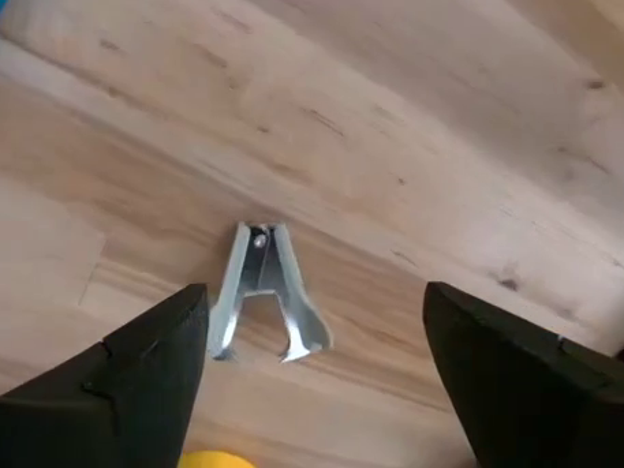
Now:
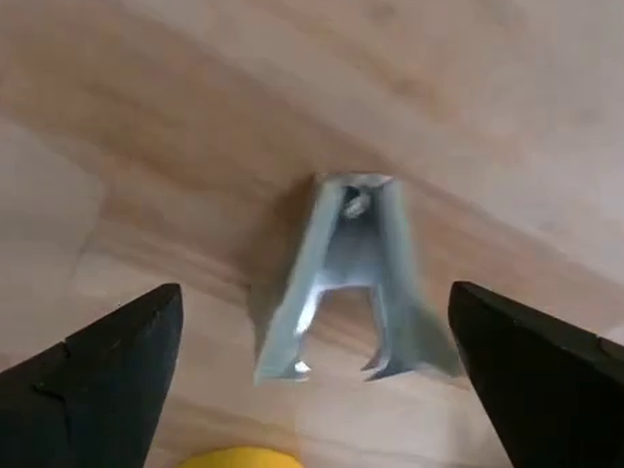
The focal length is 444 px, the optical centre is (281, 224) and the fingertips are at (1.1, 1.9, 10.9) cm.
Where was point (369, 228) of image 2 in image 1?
[270, 255]
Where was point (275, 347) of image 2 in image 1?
[209, 337]
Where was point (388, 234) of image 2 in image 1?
[282, 258]
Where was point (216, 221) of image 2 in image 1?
[174, 257]
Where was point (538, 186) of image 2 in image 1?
[382, 226]
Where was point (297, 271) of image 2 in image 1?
[225, 284]
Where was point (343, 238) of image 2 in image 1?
[253, 261]
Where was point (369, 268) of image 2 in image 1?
[271, 281]
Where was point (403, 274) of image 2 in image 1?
[295, 285]
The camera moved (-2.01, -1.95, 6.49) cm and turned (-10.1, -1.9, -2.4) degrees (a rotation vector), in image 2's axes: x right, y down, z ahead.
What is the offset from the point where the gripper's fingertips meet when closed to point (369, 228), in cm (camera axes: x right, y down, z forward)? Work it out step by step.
Same point in image 1: (270, 255)
Lens distortion: small
With the camera's turn undone = (270, 255) rotated by (10.1, 1.9, 2.4) degrees = (285, 176)
Disparity in x = 285 - 369 = -84 px
Pixels from centre = 285 - 281 = 4 px
Depth = (focal length * move right - pixels from centre * move ahead) / disparity = (444 * (-2.01) - 4 * 6.49) / (-84) = (-892.44 - 25.96) / (-84) = -918.4 / (-84) = 10.9 cm
Right of the camera = (x - centre x) * depth / focal length = (369 - 281) * 10.9 / 444 = 2.2 cm
Down from the camera = (y - centre y) * depth / focal length = (228 - 224) * 10.9 / 444 = 0.1 cm
From the fingertips = (right, down, depth) - fingertips = (2.2, 0.1, 10.9) - (1.1, 1.9, 10.9) = (1.1, -1.8, 0.0) cm
Would the fingertips close on that exact spot? maybe
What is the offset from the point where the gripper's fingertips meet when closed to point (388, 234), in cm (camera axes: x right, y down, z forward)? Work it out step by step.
Same point in image 1: (282, 258)
Lens distortion: small
With the camera's turn undone = (282, 258) rotated by (10.1, 1.9, 2.4) degrees = (297, 180)
Disparity in x = 297 - 388 = -91 px
Pixels from centre = 297 - 281 = 16 px
Depth = (focal length * move right - pixels from centre * move ahead) / disparity = (444 * (-2.01) - 16 * 6.49) / (-91) = (-892.44 - 103.84) / (-91) = -996.28 / (-91) = 10.9 cm
Right of the camera = (x - centre x) * depth / focal length = (388 - 281) * 10.9 / 444 = 2.6 cm
Down from the camera = (y - centre y) * depth / focal length = (234 - 224) * 10.9 / 444 = 0.2 cm
From the fingertips = (right, down, depth) - fingertips = (2.6, 0.2, 10.9) - (1.1, 1.9, 10.9) = (1.5, -1.7, 0.0) cm
Would the fingertips close on that exact spot? maybe
